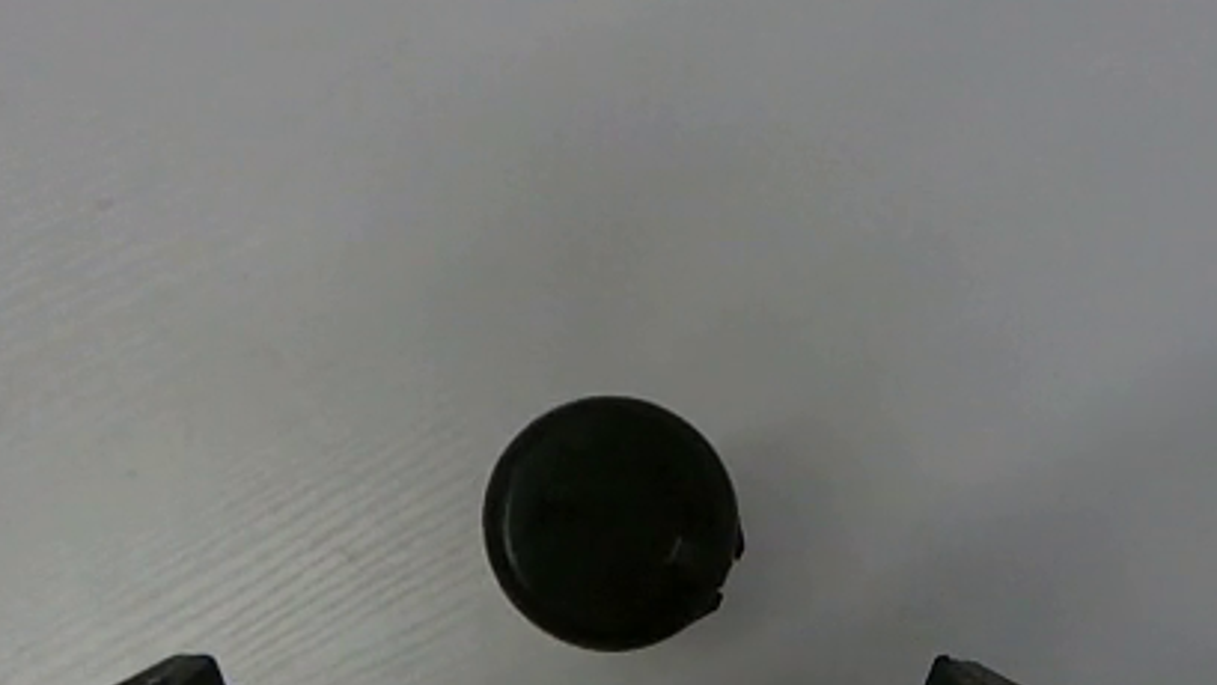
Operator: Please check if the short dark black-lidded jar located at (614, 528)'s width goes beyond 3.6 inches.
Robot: No.
